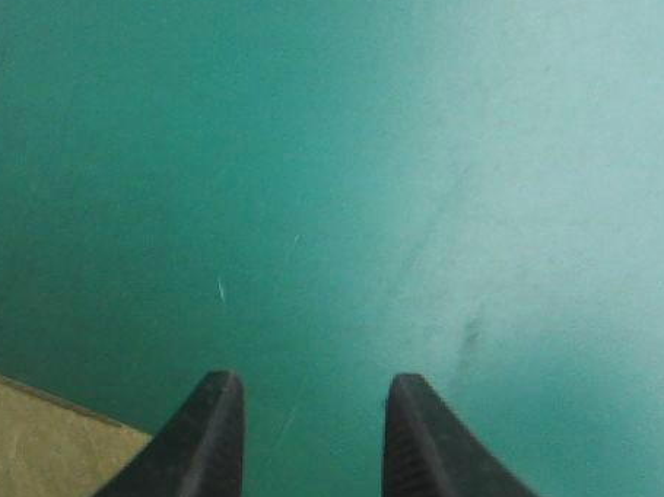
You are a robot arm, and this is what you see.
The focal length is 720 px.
Point <583, 226> appears at a camera distance of 242 mm.
Measured from the camera, point <496, 66> is 259 mm away.
Along the camera's viewing axis, point <491, 232> is 251 mm out.
The depth of point <394, 228> is 261 mm.
Straight-line distance, point <491, 232> to point <394, 228>: 34 mm.
